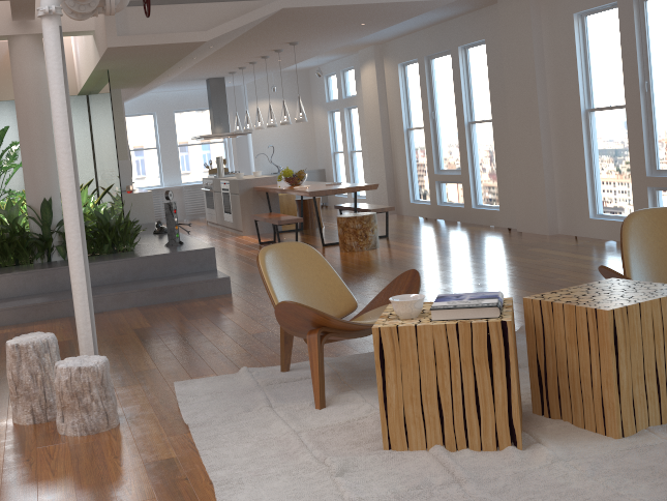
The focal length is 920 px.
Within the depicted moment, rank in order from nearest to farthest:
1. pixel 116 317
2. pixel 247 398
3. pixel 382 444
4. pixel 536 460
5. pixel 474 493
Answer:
pixel 474 493
pixel 536 460
pixel 382 444
pixel 247 398
pixel 116 317

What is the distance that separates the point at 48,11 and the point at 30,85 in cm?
408

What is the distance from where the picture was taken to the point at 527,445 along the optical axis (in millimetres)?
3699

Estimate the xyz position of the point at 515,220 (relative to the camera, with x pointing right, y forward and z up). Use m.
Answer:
(2.19, 11.12, 0.36)

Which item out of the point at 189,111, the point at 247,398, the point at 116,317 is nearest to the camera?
the point at 247,398

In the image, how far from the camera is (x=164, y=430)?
436 cm

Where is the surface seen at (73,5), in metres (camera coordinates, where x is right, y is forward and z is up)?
(-1.49, 5.17, 1.41)

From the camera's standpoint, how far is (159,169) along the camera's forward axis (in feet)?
58.8

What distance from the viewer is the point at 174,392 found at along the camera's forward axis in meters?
5.02

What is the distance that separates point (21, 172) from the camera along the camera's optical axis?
12.9m

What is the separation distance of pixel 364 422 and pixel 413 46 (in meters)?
9.88

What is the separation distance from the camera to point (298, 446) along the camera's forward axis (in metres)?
3.89

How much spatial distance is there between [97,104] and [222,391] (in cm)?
743

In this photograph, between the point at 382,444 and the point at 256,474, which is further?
the point at 382,444

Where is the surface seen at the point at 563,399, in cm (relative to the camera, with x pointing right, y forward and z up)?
(96, 391, -62)

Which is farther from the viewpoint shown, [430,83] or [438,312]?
[430,83]

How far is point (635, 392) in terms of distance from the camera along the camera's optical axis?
12.2ft

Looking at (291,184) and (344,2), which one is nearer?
(344,2)

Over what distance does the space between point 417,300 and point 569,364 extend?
688 mm

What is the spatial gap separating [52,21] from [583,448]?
11.4 feet

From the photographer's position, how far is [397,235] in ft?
38.2

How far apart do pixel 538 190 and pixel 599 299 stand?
6.62 metres

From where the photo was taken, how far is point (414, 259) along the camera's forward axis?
933 centimetres
